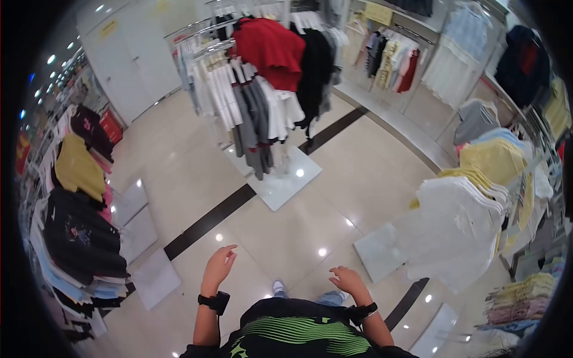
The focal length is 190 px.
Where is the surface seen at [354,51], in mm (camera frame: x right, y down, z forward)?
(647, -1419, 1692)

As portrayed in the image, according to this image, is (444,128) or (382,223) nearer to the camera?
(382,223)

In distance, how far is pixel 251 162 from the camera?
38.11 inches

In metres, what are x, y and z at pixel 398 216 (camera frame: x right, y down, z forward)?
(0.538, 0.217, 0.862)

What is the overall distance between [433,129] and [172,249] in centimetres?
314.3

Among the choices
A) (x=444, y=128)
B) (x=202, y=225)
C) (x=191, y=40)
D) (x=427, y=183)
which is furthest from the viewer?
(x=444, y=128)

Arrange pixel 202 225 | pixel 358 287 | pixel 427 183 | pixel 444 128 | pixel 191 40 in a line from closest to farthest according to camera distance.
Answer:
pixel 358 287
pixel 427 183
pixel 191 40
pixel 202 225
pixel 444 128

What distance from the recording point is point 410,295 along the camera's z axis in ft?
3.781

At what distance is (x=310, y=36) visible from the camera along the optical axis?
60.0cm

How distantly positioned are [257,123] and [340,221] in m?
1.106

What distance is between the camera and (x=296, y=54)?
612 millimetres

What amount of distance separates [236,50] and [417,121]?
226.4 centimetres

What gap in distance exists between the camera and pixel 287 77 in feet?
2.077

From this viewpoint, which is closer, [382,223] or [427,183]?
[427,183]

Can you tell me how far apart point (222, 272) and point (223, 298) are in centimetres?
7.8

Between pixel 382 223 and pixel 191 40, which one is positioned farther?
pixel 382 223

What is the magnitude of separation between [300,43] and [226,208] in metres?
1.397

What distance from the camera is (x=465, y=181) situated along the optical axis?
46.2 centimetres

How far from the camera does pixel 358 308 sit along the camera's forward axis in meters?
0.393

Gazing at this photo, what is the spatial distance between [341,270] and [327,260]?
907 mm

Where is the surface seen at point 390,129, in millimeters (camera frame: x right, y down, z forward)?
(1242, -617, 2190)

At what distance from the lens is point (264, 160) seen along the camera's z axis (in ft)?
3.298

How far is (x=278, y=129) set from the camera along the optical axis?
751 millimetres
